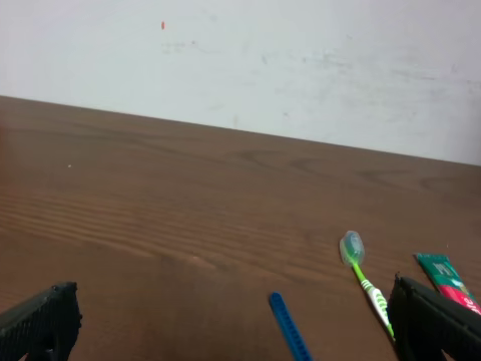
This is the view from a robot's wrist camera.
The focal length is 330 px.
- If this picture were projected onto a translucent screen, which side would the toothpaste located at (x=436, y=265) be on for someone watching from behind it: right or left?
= left
- If I add a logo on one half, which half keeps it off the toothpaste located at (x=436, y=265), left or right?
= left
